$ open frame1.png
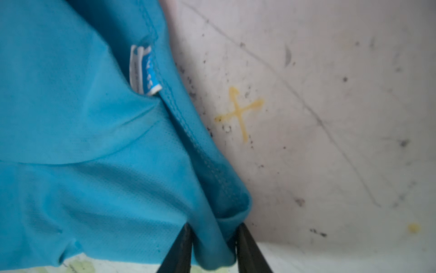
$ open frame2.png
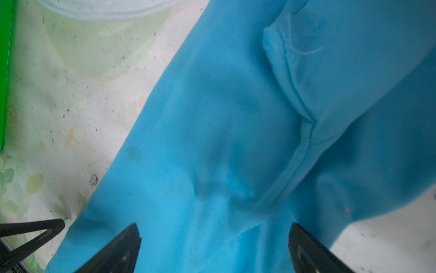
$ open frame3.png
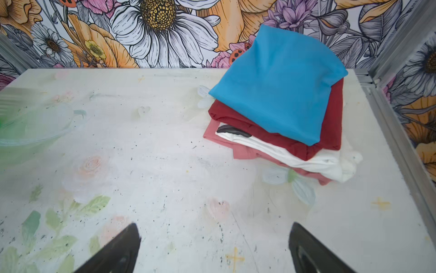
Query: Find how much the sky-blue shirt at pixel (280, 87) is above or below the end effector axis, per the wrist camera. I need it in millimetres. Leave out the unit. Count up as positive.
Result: 53
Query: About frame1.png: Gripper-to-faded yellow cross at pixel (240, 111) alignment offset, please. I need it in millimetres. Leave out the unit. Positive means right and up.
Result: (15, 66)
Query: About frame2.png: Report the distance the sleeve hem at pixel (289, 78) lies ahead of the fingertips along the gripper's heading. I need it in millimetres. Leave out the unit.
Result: 44
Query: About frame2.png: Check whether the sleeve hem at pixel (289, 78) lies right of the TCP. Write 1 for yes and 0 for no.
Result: 1
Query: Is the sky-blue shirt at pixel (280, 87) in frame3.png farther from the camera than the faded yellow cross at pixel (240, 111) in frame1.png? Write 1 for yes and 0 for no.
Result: 1
